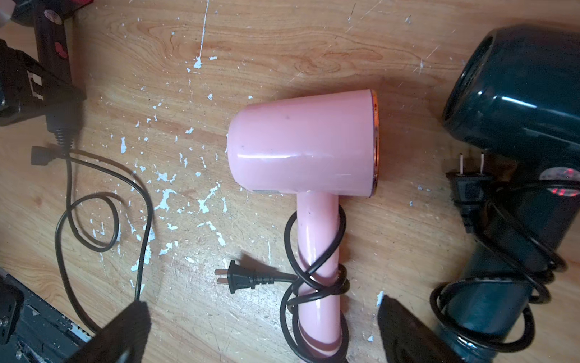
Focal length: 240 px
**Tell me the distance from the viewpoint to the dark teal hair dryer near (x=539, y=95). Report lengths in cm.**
Close to 14.9 cm.

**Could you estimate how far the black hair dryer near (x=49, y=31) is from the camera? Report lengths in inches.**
I'd estimate 11.4 in.

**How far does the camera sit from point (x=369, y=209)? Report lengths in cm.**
22.8 cm from the camera.

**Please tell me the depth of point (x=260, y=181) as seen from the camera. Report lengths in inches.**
I'd estimate 7.5 in.

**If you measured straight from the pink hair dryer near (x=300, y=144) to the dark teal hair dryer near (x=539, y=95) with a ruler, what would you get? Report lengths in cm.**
About 13.6 cm, straight-line.

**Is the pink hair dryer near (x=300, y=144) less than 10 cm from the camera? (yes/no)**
no

